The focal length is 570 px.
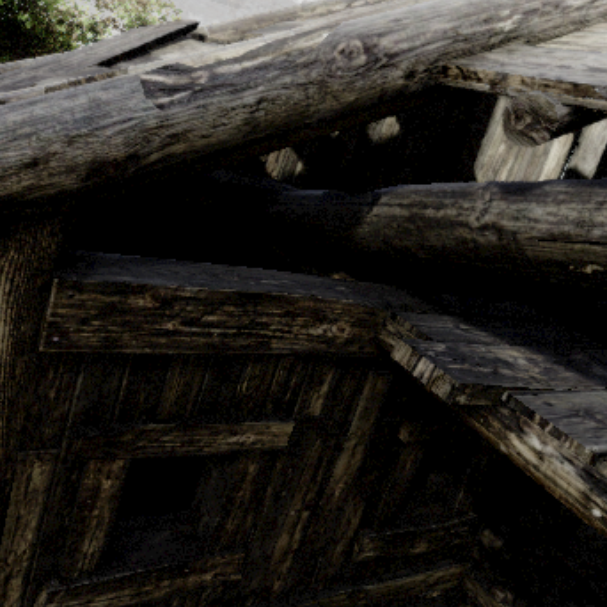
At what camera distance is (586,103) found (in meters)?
2.39

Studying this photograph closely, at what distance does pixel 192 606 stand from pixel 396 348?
2630 mm

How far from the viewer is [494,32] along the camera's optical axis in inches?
126

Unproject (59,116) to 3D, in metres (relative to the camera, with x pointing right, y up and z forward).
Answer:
(-1.04, 0.81, 2.42)

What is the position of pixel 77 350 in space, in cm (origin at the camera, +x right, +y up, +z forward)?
(-113, -23, 288)

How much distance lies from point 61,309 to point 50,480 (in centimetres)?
111

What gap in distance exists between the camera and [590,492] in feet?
8.45

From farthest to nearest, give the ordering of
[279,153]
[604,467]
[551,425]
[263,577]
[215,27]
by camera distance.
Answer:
1. [279,153]
2. [215,27]
3. [263,577]
4. [551,425]
5. [604,467]

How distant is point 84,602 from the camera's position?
12.0 ft

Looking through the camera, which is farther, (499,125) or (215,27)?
(499,125)

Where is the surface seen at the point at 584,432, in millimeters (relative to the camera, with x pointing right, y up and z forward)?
(1372, -621, 2773)

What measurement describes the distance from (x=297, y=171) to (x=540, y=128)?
236 inches

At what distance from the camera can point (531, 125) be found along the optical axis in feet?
8.56

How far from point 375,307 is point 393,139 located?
5.89m

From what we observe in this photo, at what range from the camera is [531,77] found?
103 inches

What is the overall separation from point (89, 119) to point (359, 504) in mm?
3501

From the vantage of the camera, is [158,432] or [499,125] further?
[499,125]

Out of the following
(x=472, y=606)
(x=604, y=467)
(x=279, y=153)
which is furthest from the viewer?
(x=279, y=153)

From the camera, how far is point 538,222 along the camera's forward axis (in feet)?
9.13

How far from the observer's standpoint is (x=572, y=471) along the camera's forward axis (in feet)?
8.71

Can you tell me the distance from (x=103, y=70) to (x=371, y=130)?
4.77 m

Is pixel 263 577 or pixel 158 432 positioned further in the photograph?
pixel 263 577

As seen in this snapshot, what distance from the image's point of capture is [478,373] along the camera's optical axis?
2997 millimetres
